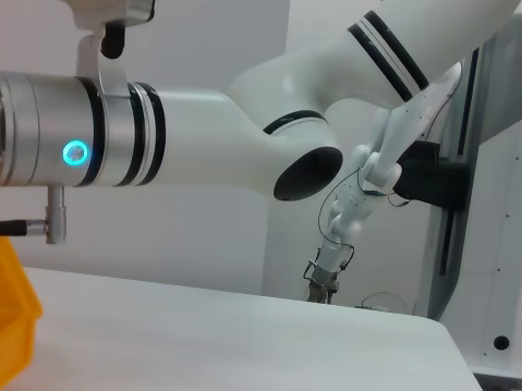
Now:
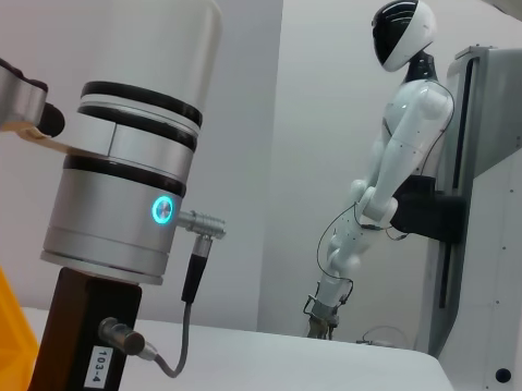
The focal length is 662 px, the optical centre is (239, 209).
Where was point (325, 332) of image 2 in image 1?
[324, 297]
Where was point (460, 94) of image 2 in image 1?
[468, 59]
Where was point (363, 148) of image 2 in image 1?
[367, 113]
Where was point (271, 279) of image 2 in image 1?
[271, 244]
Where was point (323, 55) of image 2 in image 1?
[328, 16]
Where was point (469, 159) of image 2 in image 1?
[475, 125]
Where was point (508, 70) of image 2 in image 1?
[518, 34]
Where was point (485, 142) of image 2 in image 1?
[492, 108]
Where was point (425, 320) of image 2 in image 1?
[425, 287]
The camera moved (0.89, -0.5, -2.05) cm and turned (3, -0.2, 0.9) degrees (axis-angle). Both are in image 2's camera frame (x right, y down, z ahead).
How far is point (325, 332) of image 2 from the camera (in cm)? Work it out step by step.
Match in image 1: (324, 297)
Lens distortion: small
Corrected for the turn = (324, 297) rotated by (-3, 0.2, -0.9) degrees = (329, 331)
Disparity in x = 329 - 325 = 4 px, too small to triangulate
Estimated depth ≈ 203.9 cm
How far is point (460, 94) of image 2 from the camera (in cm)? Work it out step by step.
Match in image 1: (468, 59)
Lens distortion: small
Corrected for the turn = (468, 59) rotated by (-3, 0.2, -0.9) degrees = (466, 91)
Disparity in x = 466 - 460 = 6 px, too small to triangulate
Estimated depth ≈ 189.2 cm
